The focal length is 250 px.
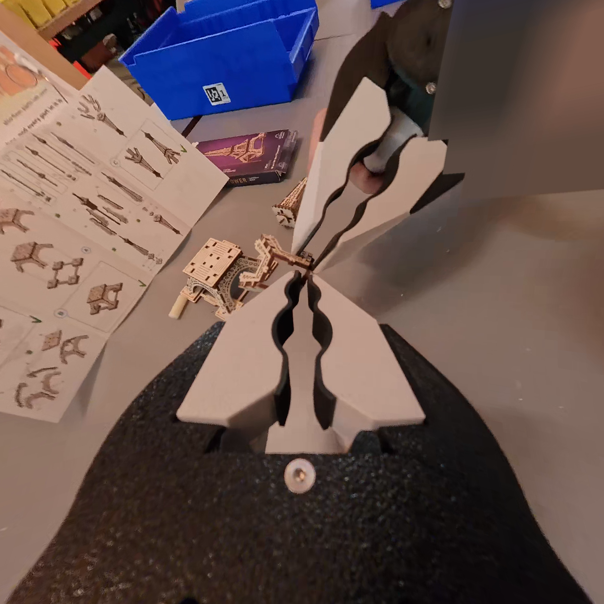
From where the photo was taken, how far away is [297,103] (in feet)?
1.39

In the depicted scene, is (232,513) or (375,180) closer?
(232,513)

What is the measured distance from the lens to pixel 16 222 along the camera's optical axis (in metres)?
0.24

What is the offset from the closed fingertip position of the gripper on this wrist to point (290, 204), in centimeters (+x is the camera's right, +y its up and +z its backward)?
(-1.3, 9.4, -13.0)

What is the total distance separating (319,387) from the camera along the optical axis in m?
0.07

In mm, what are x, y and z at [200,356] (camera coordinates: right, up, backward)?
(-33, -18, -82)

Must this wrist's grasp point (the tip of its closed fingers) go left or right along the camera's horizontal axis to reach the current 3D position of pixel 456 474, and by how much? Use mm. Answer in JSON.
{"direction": "right", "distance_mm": 33}

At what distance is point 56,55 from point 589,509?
1.990 feet

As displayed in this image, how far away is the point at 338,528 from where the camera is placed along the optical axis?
43mm

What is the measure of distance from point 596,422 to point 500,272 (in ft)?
0.39

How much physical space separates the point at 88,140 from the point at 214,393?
359 mm

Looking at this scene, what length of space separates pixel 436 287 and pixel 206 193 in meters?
0.30

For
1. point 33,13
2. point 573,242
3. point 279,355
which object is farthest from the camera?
point 33,13

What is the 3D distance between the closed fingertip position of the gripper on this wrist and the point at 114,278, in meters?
0.25

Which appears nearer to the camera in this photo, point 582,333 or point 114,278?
point 582,333

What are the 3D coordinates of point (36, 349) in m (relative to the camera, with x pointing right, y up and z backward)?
(-0.244, -0.043, -0.233)

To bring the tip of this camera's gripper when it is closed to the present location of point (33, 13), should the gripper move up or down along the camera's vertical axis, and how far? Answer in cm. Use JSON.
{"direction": "up", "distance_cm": 125.7}

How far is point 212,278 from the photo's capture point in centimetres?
24.2

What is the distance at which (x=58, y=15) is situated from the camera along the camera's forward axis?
1163 mm

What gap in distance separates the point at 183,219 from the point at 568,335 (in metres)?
0.40

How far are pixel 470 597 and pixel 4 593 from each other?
34.5 cm

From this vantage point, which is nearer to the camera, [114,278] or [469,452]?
[469,452]

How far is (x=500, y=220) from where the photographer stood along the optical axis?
0.24 metres

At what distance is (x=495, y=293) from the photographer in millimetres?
212

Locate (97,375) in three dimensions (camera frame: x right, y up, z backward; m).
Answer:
(-0.215, -0.077, -0.266)

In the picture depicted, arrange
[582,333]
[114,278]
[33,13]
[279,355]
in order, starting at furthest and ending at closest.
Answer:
[33,13] → [114,278] → [582,333] → [279,355]

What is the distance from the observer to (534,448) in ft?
0.53
